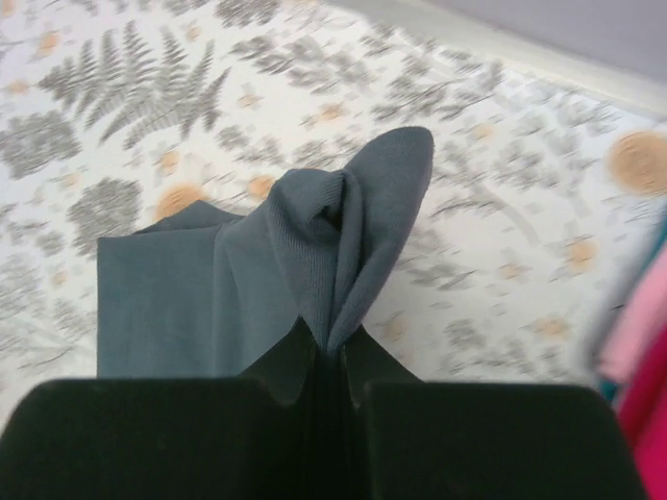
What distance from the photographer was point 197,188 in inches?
11.13

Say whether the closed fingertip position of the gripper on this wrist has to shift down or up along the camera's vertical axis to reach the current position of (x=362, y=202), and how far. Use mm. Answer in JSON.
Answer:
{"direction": "up", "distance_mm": 34}

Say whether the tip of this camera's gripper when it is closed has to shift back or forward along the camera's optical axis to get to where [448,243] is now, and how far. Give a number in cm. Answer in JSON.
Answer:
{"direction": "forward", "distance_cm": 10.0}

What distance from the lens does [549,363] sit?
23.0cm

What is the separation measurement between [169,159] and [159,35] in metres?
0.102

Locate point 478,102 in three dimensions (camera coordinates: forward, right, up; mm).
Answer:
(261, 93, 97)

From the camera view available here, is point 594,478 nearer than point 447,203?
Yes

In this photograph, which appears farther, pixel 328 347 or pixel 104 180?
pixel 104 180

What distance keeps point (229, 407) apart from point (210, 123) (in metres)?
0.289

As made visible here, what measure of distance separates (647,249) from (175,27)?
13.87 inches

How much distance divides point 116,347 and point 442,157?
0.804 ft

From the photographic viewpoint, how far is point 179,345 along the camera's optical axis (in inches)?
9.93

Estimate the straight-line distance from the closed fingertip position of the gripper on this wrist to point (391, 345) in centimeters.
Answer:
10.8

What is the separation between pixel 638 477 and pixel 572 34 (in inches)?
12.02

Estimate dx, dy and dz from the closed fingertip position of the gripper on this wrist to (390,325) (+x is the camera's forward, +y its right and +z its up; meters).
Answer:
(0.098, 0.035, -0.024)

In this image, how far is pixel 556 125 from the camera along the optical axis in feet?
0.823

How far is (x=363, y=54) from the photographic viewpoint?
27.9 centimetres

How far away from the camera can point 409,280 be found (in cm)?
25.0

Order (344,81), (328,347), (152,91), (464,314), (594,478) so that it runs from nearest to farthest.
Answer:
(594,478)
(328,347)
(464,314)
(344,81)
(152,91)

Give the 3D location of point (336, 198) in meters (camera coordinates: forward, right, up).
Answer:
(0.116, 0.001, 0.016)

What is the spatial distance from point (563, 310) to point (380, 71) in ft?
0.623

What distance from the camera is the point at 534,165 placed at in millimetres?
249

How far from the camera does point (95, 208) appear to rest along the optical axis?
293 millimetres

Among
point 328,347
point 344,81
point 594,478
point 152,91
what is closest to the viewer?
point 594,478

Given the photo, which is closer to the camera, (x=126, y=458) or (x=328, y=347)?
(x=126, y=458)

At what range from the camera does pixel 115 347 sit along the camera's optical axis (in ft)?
0.878

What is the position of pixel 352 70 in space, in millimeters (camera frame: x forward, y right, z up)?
(279, 13, 126)
